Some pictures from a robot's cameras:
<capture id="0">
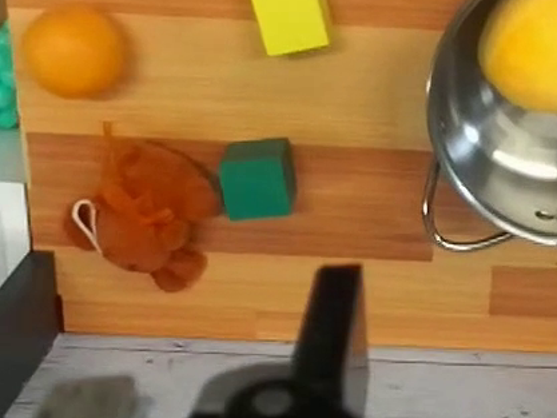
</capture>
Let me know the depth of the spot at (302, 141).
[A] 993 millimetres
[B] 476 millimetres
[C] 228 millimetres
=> [B] 476 millimetres
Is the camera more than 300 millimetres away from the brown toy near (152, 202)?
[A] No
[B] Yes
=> [B] Yes
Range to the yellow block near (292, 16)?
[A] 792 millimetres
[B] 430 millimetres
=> [B] 430 millimetres
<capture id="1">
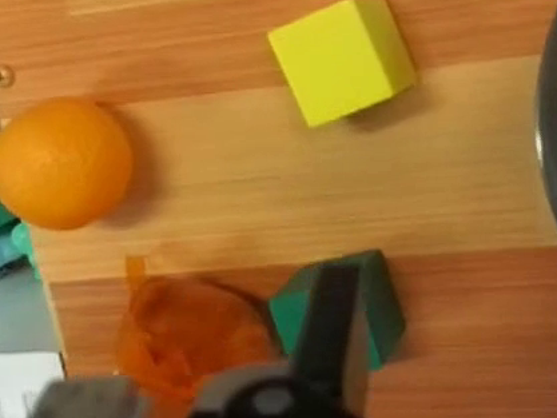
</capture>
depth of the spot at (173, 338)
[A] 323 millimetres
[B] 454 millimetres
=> [A] 323 millimetres
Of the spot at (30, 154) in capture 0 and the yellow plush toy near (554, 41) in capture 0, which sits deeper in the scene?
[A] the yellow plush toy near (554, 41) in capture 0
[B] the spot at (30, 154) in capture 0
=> [B] the spot at (30, 154) in capture 0
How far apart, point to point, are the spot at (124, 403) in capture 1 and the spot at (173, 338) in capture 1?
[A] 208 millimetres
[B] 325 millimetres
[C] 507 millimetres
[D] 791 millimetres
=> [A] 208 millimetres
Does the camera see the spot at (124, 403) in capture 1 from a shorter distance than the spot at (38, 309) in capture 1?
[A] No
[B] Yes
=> [B] Yes
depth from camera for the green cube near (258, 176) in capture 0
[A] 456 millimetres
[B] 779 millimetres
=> [A] 456 millimetres
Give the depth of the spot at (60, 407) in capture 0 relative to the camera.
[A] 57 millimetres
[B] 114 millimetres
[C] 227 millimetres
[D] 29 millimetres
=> [B] 114 millimetres
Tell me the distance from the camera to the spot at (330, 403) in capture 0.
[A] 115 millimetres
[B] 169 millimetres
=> [A] 115 millimetres
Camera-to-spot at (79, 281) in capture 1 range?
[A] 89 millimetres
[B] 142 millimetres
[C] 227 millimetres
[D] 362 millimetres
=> [D] 362 millimetres
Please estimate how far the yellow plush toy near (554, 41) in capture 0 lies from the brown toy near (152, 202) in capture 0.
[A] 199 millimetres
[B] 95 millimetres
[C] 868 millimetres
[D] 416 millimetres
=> [A] 199 millimetres
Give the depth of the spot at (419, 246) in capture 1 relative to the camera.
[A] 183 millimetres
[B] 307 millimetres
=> [B] 307 millimetres
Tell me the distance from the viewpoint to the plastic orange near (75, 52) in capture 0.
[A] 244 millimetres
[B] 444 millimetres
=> [B] 444 millimetres
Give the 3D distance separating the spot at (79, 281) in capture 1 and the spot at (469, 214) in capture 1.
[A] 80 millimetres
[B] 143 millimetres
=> [B] 143 millimetres
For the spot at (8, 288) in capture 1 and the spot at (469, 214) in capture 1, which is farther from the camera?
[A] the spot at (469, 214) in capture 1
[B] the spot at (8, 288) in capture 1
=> [B] the spot at (8, 288) in capture 1
